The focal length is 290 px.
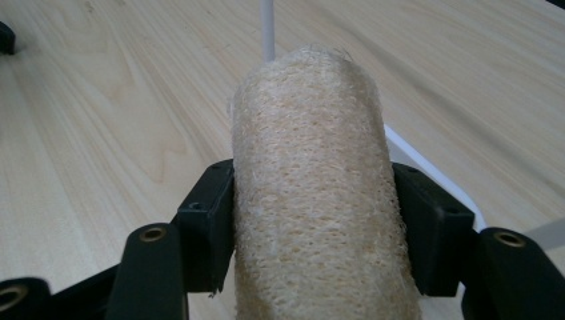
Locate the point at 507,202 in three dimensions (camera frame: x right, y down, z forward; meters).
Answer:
(0.134, 0.025, 0.171)

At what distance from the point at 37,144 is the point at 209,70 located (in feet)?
0.410

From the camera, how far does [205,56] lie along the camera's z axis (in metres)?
0.229

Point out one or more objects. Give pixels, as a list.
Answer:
- beige loofah sponge (313, 200)

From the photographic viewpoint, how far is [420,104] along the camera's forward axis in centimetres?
20.7

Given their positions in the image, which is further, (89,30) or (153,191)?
(89,30)

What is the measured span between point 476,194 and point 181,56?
22.9cm

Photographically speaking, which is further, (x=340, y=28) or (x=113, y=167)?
(x=340, y=28)

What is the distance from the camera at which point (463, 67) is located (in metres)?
0.226

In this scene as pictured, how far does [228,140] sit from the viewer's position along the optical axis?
0.626 ft

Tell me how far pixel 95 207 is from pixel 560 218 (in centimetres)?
27.0

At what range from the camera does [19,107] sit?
0.204 metres

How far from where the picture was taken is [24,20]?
251 mm

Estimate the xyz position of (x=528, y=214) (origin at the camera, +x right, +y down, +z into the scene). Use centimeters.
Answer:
(14.4, 3.2, 16.8)

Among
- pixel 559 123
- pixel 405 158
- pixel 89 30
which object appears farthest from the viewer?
pixel 89 30

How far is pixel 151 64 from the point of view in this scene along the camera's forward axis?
225 mm

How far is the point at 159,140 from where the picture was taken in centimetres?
19.0

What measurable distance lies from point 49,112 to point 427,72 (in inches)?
10.95
